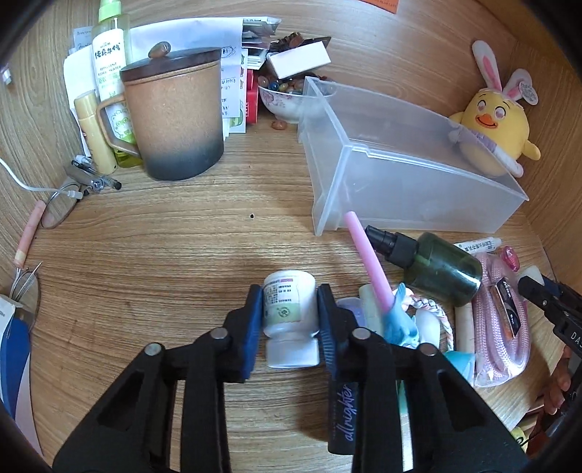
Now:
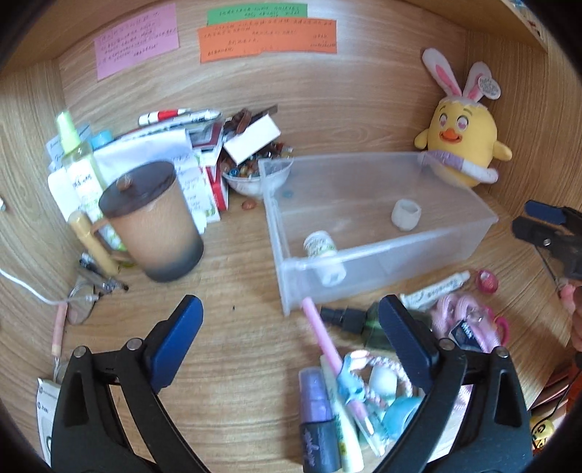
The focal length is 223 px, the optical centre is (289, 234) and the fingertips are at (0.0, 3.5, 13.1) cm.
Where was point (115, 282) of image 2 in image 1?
[107, 180]
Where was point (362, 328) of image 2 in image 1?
[412, 262]
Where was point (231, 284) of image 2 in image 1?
[251, 192]
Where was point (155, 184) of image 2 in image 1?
[197, 52]
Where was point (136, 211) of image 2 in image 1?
[167, 74]
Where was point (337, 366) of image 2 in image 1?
[389, 297]
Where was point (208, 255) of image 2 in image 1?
[226, 161]
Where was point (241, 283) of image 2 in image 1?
[264, 193]
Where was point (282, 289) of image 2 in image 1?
[332, 185]
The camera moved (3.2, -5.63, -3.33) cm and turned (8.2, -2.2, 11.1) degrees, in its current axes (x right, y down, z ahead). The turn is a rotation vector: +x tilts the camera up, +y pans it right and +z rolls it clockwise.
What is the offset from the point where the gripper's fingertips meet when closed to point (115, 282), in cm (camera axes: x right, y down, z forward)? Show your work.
Match in image 1: (107, 180)
Lens distortion: too large to triangulate
Depth by eye ≈ 21.7 cm
Right of the camera ≈ -22.4 cm
Down from the camera ≈ 6.2 cm
From the fingertips = (right, down, depth) − fingertips = (-22.4, 6.2, 21.7) − (0.0, 3.5, 13.1) = (-22.4, 2.7, 8.6) cm
Would closing now pinch that exact spot? no
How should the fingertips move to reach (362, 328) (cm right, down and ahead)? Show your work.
Match in image 1: (412, 262)
Lens distortion: large, but it mostly cancels out here
Without the rotation = (412, 262) rotated by (-8.2, 2.2, -11.1) degrees = (433, 270)
Shift in x = 433 − 362 = 71 px
Pixels from centre = 433 − 289 = 144 px
Depth = (focal length × move right − pixels from centre × move ahead) ÷ shift = (223 × 3.2 − 144 × (-3.33)) ÷ 71 = (713.6 − (-479.52)) ÷ 71 = 1193.12 ÷ 71 = 16.8 cm
Right of the camera ≈ 6.1 cm
Down from the camera ≈ 7.9 cm
From the fingertips = (right, down, depth) − fingertips = (6.1, 7.9, 16.8) − (0.0, 3.5, 13.1) = (6.1, 4.4, 3.7) cm
Would closing now pinch that exact spot? no
